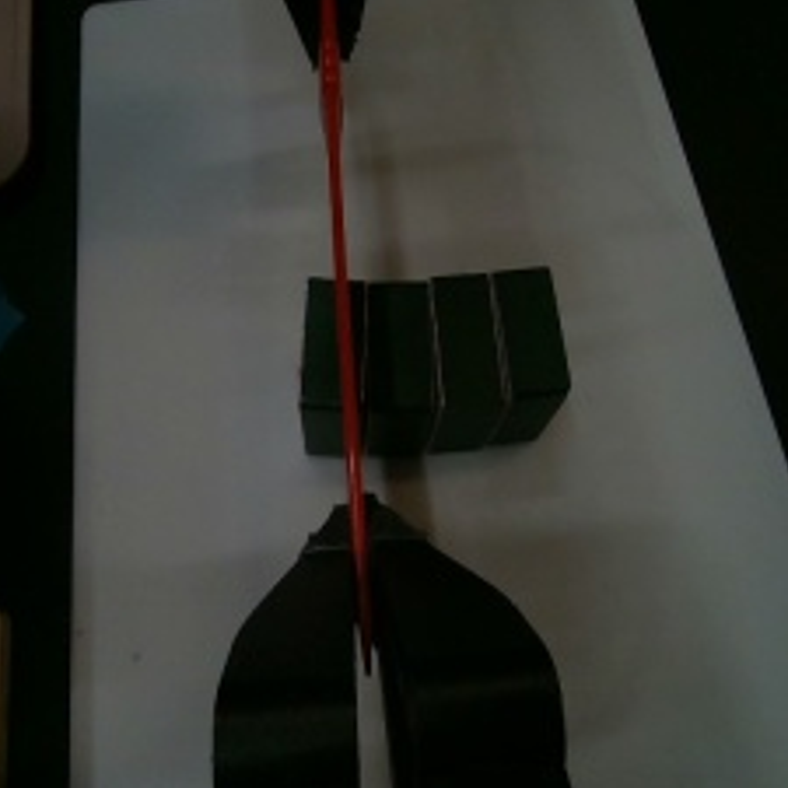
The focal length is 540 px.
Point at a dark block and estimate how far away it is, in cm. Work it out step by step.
Pixel: (534, 358)
Opposite edges: (500, 356), (567, 358)
Apparent size = √((567 − 500)² + (358 − 356)²) = 67 px
Actual size ≈ 1.9 cm
Depth = focal length × actual size ÷ apparent size = 540 × 1.9 ÷ 67 = 15.3 cm
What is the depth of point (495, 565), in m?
0.173
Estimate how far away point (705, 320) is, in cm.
19.0
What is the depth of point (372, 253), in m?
0.203
